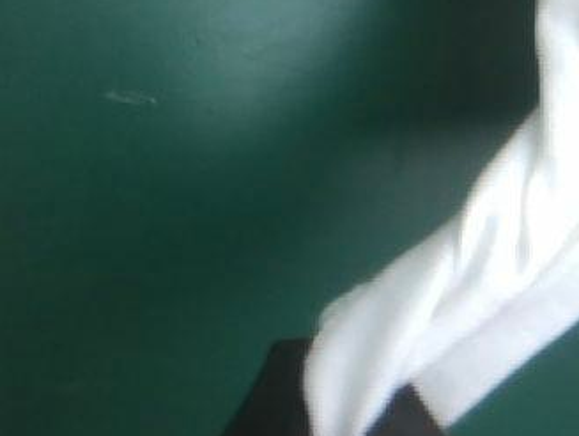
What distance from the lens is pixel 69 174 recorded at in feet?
0.590

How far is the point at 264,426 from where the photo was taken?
0.305 ft

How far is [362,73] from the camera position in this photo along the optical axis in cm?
18.4

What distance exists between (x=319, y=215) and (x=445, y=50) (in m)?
0.045

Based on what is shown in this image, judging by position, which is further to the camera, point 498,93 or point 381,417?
point 498,93

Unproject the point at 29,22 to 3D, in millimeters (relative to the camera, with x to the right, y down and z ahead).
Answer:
(-51, -38, 173)

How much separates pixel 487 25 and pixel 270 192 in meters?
0.059

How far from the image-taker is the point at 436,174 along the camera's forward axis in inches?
7.53

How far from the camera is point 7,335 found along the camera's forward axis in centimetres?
18.6

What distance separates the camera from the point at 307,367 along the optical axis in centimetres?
10.7

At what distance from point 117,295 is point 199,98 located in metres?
0.045

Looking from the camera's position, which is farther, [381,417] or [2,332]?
[2,332]

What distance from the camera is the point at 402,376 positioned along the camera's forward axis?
4.13 inches

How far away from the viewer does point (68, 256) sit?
7.25 inches

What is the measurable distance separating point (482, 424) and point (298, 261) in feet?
0.198

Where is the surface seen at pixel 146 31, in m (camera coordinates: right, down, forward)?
(-0.029, -0.038, 0.176)

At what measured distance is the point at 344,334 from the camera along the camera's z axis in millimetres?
112

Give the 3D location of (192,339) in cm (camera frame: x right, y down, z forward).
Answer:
(-2.1, 2.6, 19.3)

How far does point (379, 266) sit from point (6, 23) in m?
0.092

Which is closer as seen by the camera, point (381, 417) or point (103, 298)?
point (381, 417)
